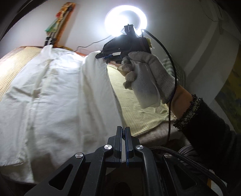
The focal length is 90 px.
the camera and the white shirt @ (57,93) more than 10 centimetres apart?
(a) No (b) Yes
b
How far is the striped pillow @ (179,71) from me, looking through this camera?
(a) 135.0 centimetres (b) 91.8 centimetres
b
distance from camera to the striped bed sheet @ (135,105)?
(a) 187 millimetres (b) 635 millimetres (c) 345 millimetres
c
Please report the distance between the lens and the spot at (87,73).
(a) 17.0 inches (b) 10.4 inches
b
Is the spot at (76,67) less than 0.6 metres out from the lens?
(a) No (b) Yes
b
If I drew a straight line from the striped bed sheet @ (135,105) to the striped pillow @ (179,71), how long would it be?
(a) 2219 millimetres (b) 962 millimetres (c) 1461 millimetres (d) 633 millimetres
b
